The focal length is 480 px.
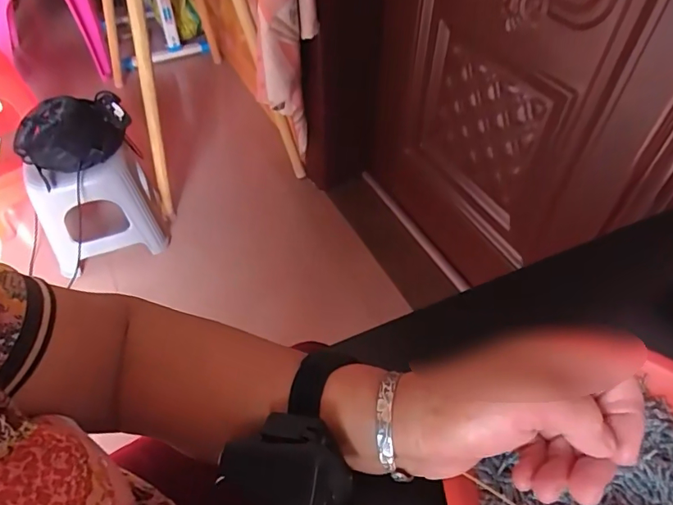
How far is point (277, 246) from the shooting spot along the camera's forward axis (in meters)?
1.906

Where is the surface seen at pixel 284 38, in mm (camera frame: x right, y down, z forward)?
(-124, -510, 1132)

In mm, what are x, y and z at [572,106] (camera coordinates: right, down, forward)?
(394, -243, 819)

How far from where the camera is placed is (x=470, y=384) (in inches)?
8.87

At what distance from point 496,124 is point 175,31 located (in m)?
1.622

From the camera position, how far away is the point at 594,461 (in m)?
0.240

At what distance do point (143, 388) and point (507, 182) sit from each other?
3.078 ft

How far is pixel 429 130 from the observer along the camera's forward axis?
1258 mm

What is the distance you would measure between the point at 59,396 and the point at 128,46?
7.072ft

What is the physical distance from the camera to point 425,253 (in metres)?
1.511

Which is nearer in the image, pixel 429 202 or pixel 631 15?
pixel 631 15

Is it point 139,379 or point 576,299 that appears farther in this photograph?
point 576,299

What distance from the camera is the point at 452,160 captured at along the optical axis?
119.7 cm

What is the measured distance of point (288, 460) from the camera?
0.229 meters

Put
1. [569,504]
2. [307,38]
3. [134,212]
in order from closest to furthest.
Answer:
[569,504] < [307,38] < [134,212]

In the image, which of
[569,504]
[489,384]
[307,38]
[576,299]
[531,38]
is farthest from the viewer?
[307,38]

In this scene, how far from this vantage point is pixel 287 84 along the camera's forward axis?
1.196 m

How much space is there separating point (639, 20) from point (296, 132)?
926 millimetres

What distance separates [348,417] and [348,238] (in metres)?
1.406

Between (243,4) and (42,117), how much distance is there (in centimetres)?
58.6

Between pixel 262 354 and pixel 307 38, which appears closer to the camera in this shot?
pixel 262 354

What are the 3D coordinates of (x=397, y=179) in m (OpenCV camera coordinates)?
(0.180, -0.217, 1.436)

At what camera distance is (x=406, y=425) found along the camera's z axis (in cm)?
23.5
